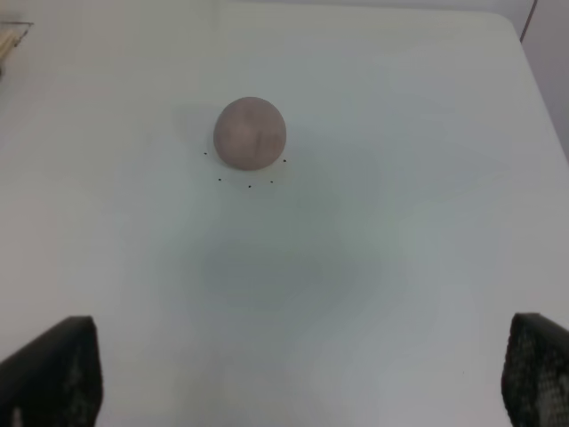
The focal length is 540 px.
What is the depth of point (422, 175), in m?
0.506
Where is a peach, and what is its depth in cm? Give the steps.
Position in the image: (249, 134)
Edge pixels: (249, 97), (249, 170)
Apparent span = 170 - 97 = 73 px
Actual span: about 6.7 cm
Distance from the camera = focal length * actual span / apparent span = 540 * 6.7 / 73 = 49.6 cm
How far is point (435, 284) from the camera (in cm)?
42.8
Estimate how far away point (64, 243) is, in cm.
44.6
